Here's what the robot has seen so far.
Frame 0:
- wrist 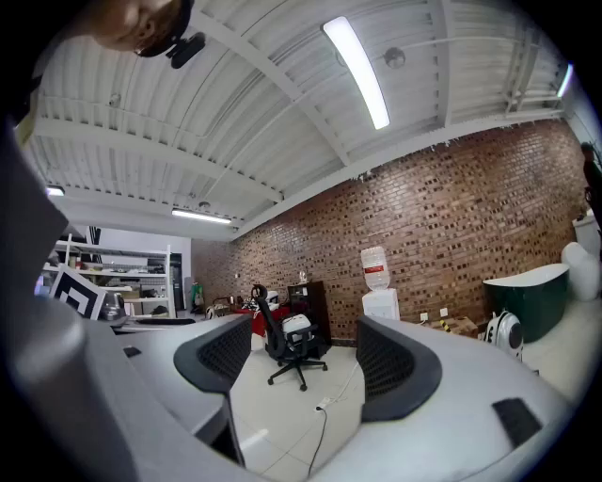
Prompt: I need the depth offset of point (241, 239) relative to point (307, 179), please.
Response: About 1.06 metres

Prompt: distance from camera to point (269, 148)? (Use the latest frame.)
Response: About 1.75 metres

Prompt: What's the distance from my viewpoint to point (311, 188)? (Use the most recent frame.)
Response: About 2.43 metres

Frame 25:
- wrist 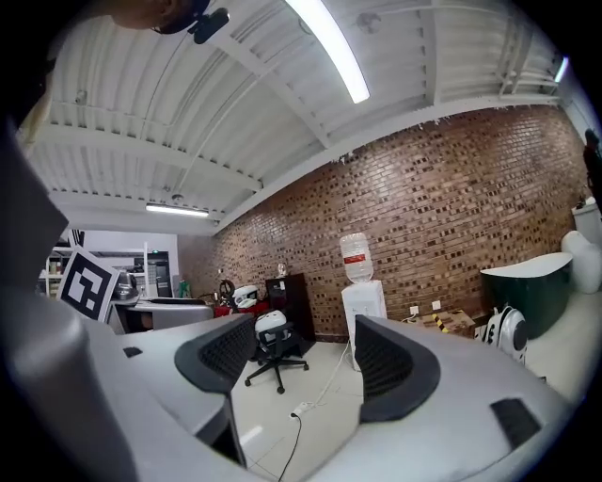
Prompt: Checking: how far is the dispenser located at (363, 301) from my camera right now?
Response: About 1.04 metres

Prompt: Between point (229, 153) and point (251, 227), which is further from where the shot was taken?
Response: Point (251, 227)

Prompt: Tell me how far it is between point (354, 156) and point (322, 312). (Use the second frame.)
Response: About 2.13 metres

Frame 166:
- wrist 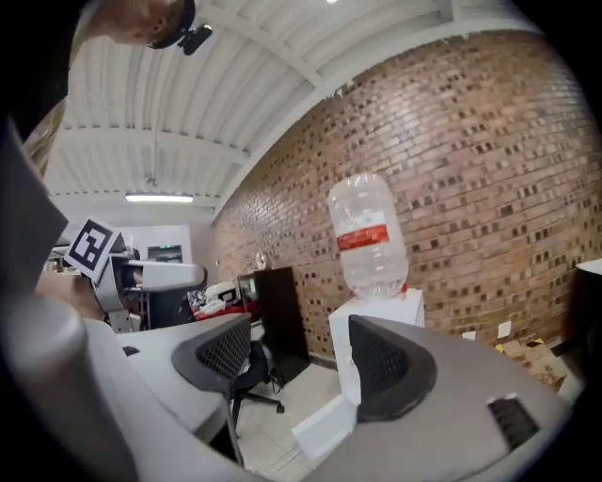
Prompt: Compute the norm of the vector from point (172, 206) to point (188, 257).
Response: About 4.79 metres

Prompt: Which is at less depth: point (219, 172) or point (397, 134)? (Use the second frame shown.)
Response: Point (397, 134)

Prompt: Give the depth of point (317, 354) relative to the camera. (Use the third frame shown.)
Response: About 1.19 metres

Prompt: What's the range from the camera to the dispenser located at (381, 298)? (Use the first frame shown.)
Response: About 1.17 metres

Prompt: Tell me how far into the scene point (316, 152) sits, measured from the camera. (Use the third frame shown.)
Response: About 1.10 metres

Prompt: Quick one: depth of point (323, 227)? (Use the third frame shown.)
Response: About 1.11 metres

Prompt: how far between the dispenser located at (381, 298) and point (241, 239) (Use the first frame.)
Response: About 3.42 metres

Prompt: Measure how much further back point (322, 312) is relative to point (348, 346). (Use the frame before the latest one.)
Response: About 0.33 metres

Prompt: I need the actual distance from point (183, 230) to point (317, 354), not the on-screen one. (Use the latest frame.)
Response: About 8.14 metres

